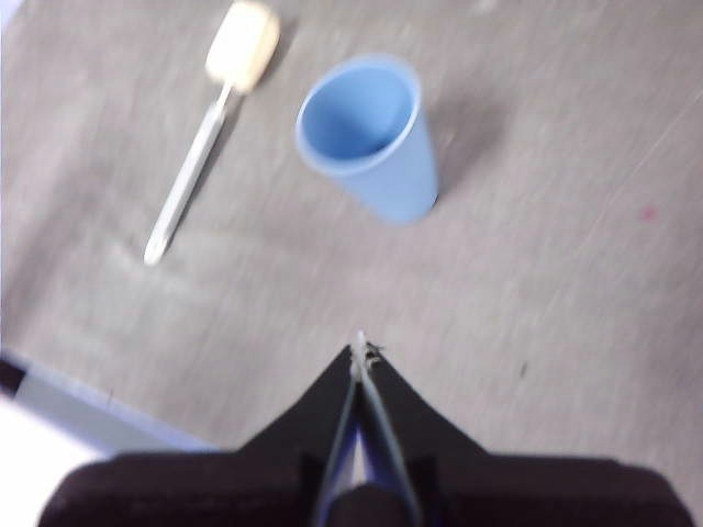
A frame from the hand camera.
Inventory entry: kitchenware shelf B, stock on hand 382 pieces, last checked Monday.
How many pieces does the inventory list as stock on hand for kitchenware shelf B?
The inventory lists 382 pieces on hand.
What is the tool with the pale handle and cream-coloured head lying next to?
It is lying next to a blue cup.
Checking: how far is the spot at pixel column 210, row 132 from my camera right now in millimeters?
Estimated at 499 mm.
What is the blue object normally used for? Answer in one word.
Drinking
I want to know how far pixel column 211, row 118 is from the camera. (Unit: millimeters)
Maybe 503 mm.
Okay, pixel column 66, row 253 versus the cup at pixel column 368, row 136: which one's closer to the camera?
The cup at pixel column 368, row 136 is closest.
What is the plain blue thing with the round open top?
It is a cup.
